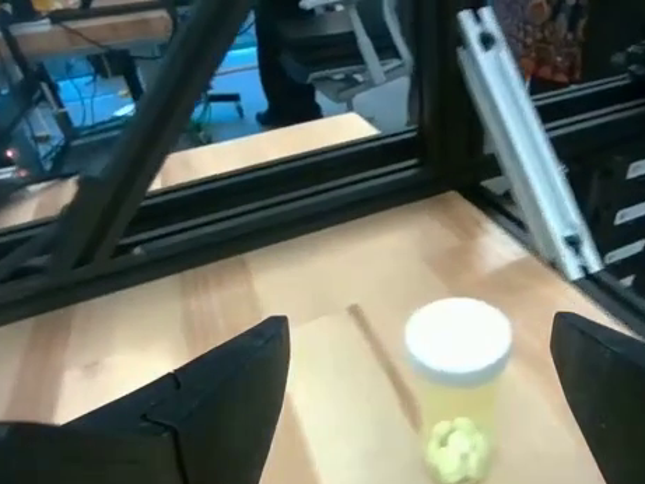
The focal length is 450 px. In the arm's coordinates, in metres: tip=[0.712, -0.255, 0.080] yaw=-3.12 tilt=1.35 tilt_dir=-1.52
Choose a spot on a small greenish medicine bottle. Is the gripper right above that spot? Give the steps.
Small greenish medicine bottle: at (458, 385)
Spot straight below the gripper: (421, 350)
Error right in the picture ≈ 0.008 m
Error up in the picture ≈ -0.006 m
Picture right, in the arm's axes = (cos(yaw), sin(yaw)) = (cos(-3.12), sin(-3.12)) = (-1.000, -0.022)
Picture up, in the arm's axes = (-sin(yaw), cos(yaw)) = (0.022, -1.000)
Move = error right * picture right + error up * picture up = 0.008 * (-1.000, -0.022) + (-0.006) * (0.022, -1.000) = (-0.008, 0.006) m
New position = tip + move = (0.712, -0.255) + (-0.008, 0.006) = (0.704, -0.249) m
Length of the move = sqrt((-0.008)^2 + 0.006^2) = 0.010 m
Lined up (within 0.02 m)? 0.010 < 0.02, so yes
